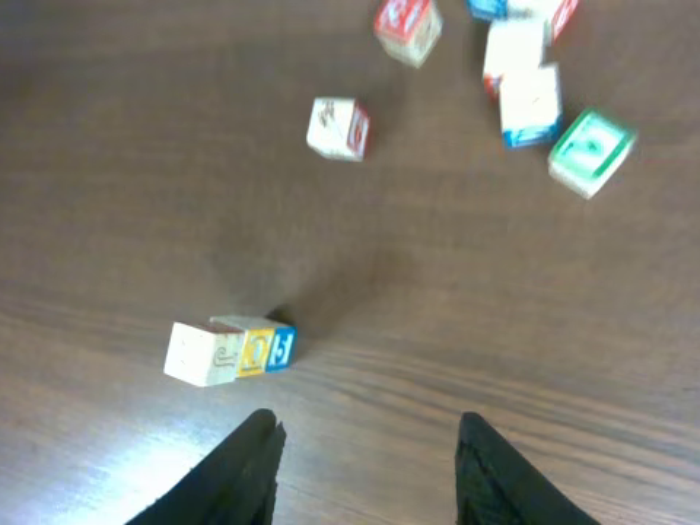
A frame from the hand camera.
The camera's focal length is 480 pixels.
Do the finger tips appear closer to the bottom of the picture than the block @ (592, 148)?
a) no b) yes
b
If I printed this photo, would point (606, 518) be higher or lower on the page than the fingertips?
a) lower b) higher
a
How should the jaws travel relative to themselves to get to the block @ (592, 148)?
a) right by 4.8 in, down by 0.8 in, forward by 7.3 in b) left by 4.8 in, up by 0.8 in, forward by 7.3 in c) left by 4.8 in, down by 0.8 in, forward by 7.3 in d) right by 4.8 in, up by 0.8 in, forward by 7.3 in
d
